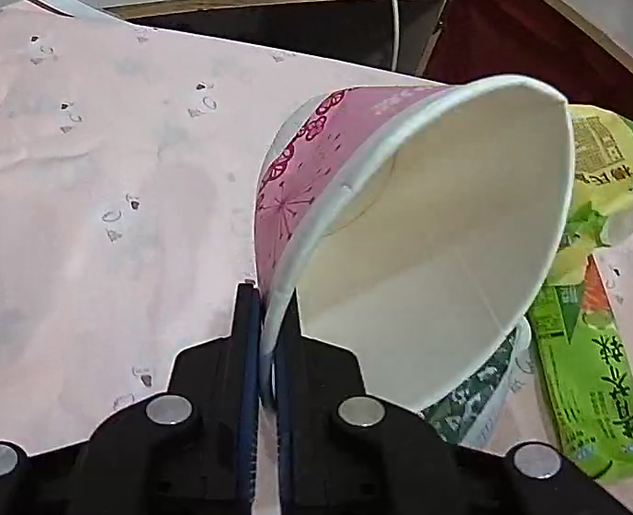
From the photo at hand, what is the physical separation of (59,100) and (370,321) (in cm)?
27.4

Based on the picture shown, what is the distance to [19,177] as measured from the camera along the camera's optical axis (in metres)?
0.289

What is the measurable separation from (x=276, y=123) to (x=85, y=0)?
0.780 ft

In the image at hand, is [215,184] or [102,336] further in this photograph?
[215,184]

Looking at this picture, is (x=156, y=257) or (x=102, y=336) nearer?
(x=102, y=336)

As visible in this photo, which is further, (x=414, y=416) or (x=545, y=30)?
(x=545, y=30)

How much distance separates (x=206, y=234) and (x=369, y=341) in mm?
157

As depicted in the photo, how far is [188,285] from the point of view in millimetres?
278

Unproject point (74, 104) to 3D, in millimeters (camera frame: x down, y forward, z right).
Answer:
(-96, 334, -157)

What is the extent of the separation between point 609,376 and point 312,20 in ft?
1.598

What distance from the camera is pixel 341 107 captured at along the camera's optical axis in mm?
126

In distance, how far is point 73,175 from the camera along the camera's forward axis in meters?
0.300

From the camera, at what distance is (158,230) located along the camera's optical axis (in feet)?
0.960

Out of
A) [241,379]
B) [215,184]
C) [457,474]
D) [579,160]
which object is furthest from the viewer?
[215,184]

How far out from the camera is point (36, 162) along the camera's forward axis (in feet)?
0.980

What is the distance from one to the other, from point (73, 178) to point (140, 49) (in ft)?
0.452

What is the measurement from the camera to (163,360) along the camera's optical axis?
9.85 inches

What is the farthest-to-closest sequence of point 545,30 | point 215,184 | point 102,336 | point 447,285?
point 545,30, point 215,184, point 102,336, point 447,285

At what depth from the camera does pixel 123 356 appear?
0.246m

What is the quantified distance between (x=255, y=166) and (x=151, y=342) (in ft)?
0.435

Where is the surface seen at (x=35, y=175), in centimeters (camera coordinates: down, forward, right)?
(-4.3, 29.3, -16.0)

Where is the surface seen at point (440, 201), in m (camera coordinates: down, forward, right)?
(-0.015, 0.160, 0.036)

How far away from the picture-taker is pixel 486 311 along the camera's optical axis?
0.531ft
